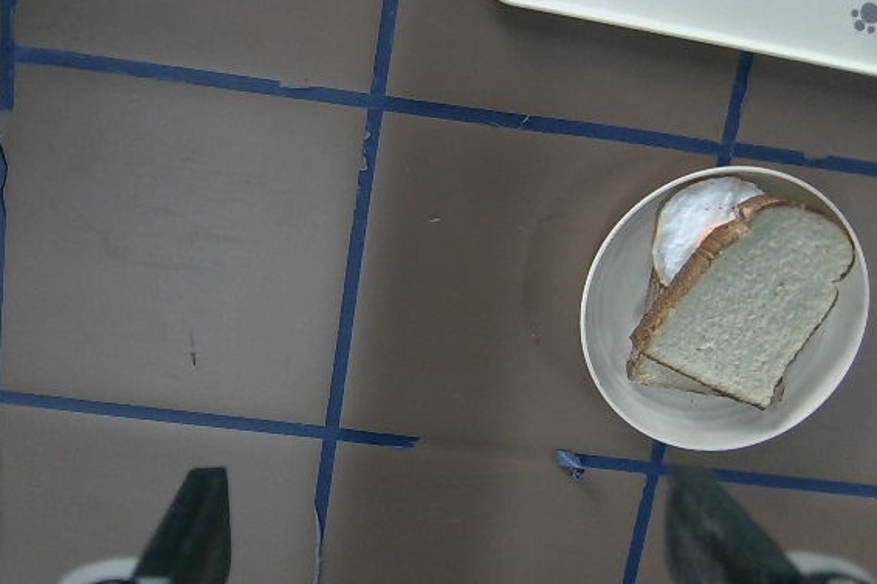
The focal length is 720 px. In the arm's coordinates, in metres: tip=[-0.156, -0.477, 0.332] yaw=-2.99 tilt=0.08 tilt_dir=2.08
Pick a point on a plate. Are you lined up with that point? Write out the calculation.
Plate: pixel (679, 419)
Going straight down, the gripper lands at: (389, 223)
Offset right in the picture ~ 0.206 m
Offset up in the picture ~ -0.145 m
Picture right, in the arm's axes = (cos(yaw), sin(yaw)) = (cos(-2.99), sin(-2.99)) = (-0.989, -0.151)
Picture up, in the arm's axes = (-sin(yaw), cos(yaw)) = (0.151, -0.989)
Move = offset right * picture right + offset up * picture up = 0.206 * (-0.989, -0.151) + (-0.145) * (0.151, -0.989) = (-0.226, 0.112) m
Goal = tip + move = (-0.156, -0.477) + (-0.226, 0.112) = (-0.382, -0.365) m
Length of the move = sqrt((-0.226)**2 + 0.112**2) = 0.252 m
Lined up (within 0.02 m)? 0.252 >= 0.02, so no
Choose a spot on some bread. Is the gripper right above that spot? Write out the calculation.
Bread: pixel (747, 301)
Going straight down, the gripper lands at: (389, 223)
Offset right in the picture ~ 0.232 m
Offset up in the picture ~ -0.050 m
Picture right, in the arm's axes = (cos(yaw), sin(yaw)) = (cos(-2.99), sin(-2.99)) = (-0.989, -0.151)
Picture up, in the arm's axes = (-sin(yaw), cos(yaw)) = (0.151, -0.989)
Move = offset right * picture right + offset up * picture up = 0.232 * (-0.989, -0.151) + (-0.050) * (0.151, -0.989) = (-0.237, 0.014) m
Goal = tip + move = (-0.156, -0.477) + (-0.237, 0.014) = (-0.393, -0.463) m
Length of the move = sqrt((-0.237)**2 + 0.014**2) = 0.237 m
Lined up (within 0.02 m)? 0.237 >= 0.02, so no
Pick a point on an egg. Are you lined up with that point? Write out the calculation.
Egg: pixel (702, 205)
Going straight down, the gripper lands at: (389, 223)
Offset right in the picture ~ 0.205 m
Offset up in the picture ~ 0.012 m
Picture right, in the arm's axes = (cos(yaw), sin(yaw)) = (cos(-2.99), sin(-2.99)) = (-0.989, -0.151)
Picture up, in the arm's axes = (-sin(yaw), cos(yaw)) = (0.151, -0.989)
Move = offset right * picture right + offset up * picture up = 0.205 * (-0.989, -0.151) + 0.012 * (0.151, -0.989) = (-0.201, -0.043) m
Goal = tip + move = (-0.156, -0.477) + (-0.201, -0.043) = (-0.357, -0.520) m
Length of the move = sqrt((-0.201)**2 + (-0.043)**2) = 0.206 m
Lined up (within 0.02 m)? 0.206 >= 0.02, so no
